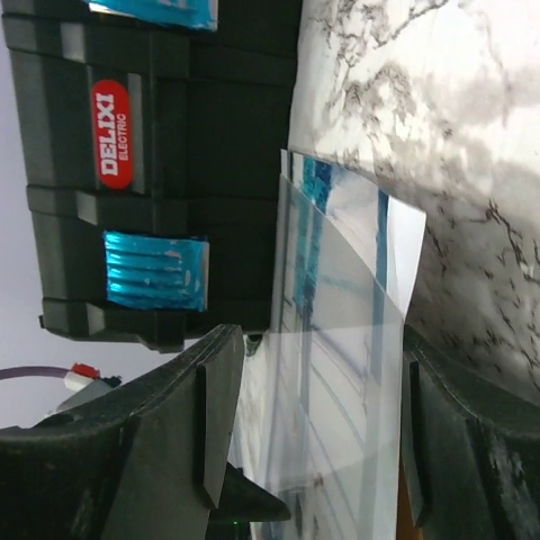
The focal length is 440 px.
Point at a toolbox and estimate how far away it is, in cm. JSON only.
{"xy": [154, 126], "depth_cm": 32.9}
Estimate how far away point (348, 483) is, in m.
0.21
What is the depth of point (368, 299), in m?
0.19
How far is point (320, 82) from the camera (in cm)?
29.2
